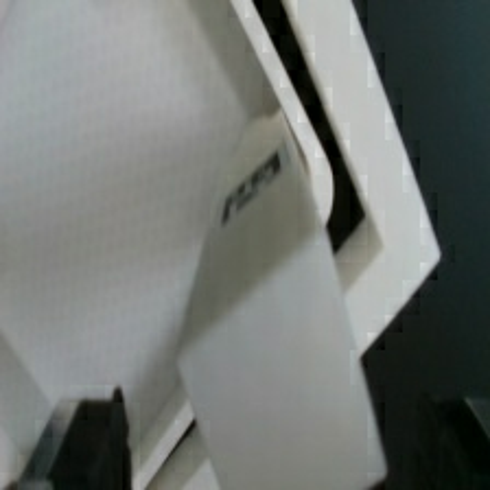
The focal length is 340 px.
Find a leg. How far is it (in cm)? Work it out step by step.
Pixel: (263, 329)
Endpoints: (185, 333), (340, 294)
Apparent span = √((340 - 185)² + (333 - 294)²) = 160 px
Actual span ≈ 3.0 cm
Distance = focal length × actual span / apparent span = 340 × 3.0 / 160 = 6.4 cm
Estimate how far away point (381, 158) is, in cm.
16.0
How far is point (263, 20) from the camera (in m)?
0.17
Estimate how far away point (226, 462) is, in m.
0.07
